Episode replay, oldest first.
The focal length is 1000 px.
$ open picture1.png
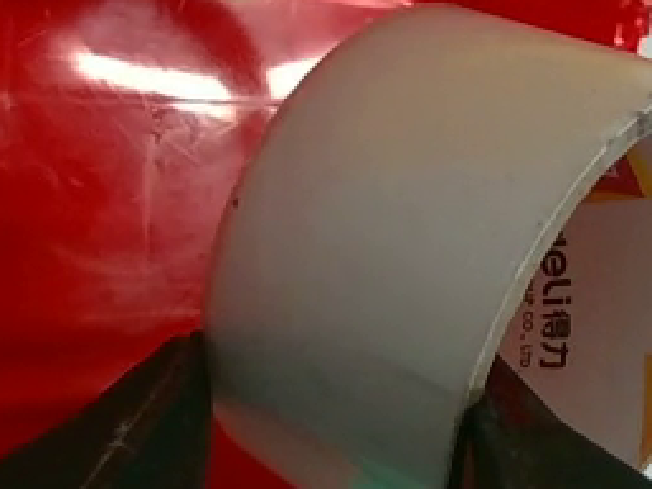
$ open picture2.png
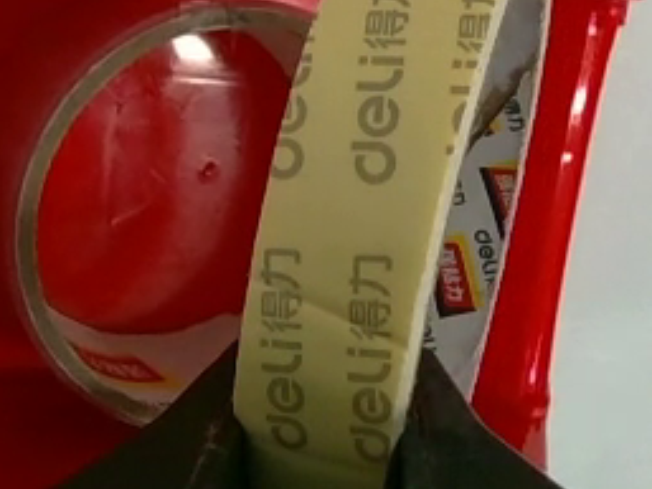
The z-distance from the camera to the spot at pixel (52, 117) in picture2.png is 167mm.
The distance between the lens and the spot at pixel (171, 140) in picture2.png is 218mm.
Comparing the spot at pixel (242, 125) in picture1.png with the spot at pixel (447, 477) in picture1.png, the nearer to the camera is the spot at pixel (447, 477) in picture1.png.
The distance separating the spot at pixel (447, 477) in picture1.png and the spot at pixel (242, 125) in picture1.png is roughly 113mm.
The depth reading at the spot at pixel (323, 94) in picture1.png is 139mm.
